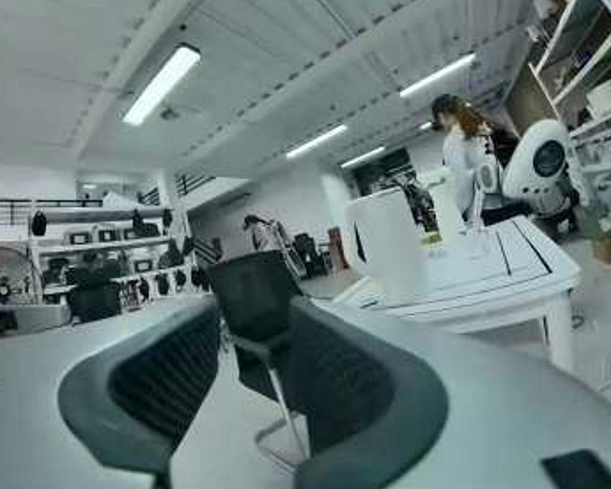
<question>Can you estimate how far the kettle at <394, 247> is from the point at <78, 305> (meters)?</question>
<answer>3.037 meters.</answer>
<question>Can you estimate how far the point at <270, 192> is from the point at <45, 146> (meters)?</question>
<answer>4.243 meters.</answer>
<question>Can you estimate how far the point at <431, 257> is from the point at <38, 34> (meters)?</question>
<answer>3.013 meters.</answer>
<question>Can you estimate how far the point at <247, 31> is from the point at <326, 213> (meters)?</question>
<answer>3.715 meters.</answer>
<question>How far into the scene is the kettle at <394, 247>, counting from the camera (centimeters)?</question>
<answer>62.2 centimeters.</answer>
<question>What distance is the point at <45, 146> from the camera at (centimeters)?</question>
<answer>245.2 centimeters.</answer>
